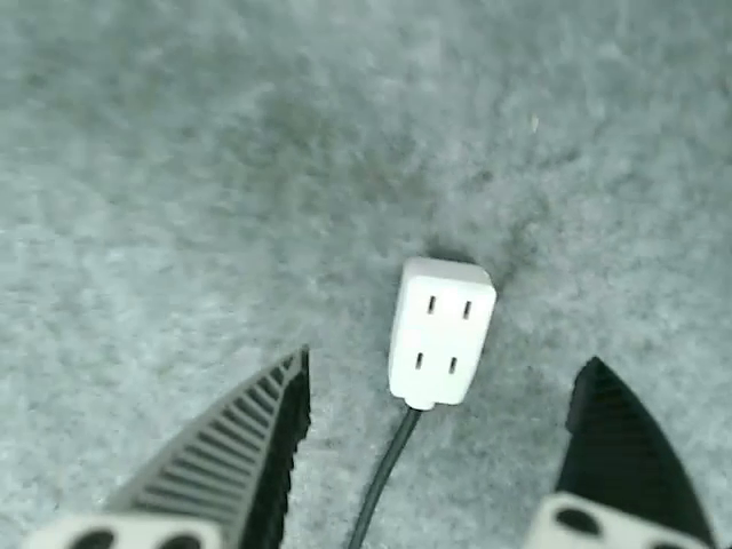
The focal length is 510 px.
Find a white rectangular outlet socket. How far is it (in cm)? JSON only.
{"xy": [443, 332], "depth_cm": 17.3}
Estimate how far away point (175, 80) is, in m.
0.169
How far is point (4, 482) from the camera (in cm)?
23.2
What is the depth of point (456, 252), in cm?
18.4
